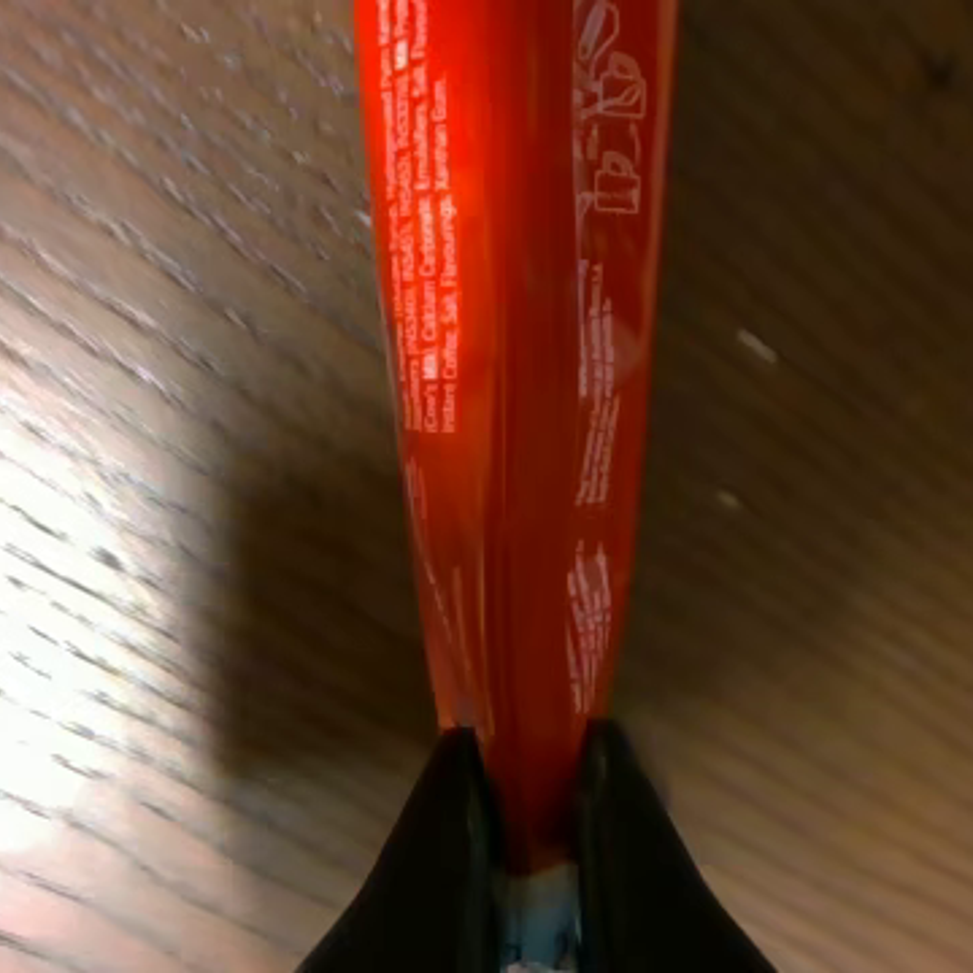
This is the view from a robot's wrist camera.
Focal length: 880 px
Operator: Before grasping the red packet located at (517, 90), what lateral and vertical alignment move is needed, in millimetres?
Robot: right by 0 mm; up by 71 mm
